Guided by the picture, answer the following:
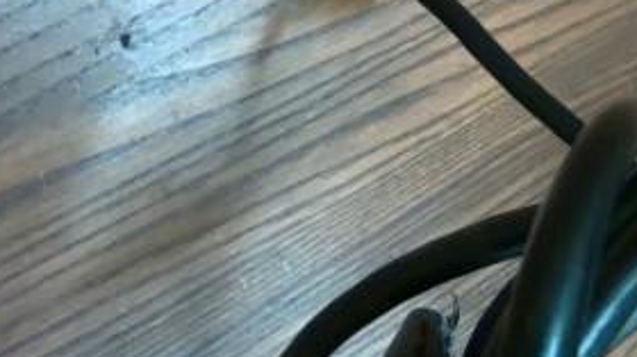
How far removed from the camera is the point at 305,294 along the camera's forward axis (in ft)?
0.77

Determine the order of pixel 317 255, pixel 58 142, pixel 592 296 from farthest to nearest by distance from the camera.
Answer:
1. pixel 317 255
2. pixel 58 142
3. pixel 592 296

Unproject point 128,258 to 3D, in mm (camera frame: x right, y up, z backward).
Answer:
(-49, -21, -218)

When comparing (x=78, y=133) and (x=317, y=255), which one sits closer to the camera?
(x=78, y=133)

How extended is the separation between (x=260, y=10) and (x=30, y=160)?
71 mm

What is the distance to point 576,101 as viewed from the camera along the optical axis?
0.26 meters

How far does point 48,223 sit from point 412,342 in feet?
0.49

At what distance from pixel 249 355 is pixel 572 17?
0.16 meters

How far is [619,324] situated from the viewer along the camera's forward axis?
7.0cm

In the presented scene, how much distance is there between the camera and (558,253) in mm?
65

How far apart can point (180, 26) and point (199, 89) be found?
18 millimetres

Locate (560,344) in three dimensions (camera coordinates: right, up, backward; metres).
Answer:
(0.021, -0.014, -0.062)

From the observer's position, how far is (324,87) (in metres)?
0.23

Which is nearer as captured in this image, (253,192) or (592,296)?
(592,296)

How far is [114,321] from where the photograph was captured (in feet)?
0.72

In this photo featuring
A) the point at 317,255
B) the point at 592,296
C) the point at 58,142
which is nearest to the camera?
the point at 592,296

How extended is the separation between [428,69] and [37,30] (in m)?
0.11

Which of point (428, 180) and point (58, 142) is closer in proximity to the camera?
point (58, 142)

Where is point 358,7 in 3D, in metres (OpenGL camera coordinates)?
(0.013, 0.053, -0.230)

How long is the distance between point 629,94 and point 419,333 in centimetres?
21.6

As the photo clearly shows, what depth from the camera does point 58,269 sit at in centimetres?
21.3

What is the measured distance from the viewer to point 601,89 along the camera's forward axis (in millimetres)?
262

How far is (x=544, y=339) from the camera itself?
63 millimetres
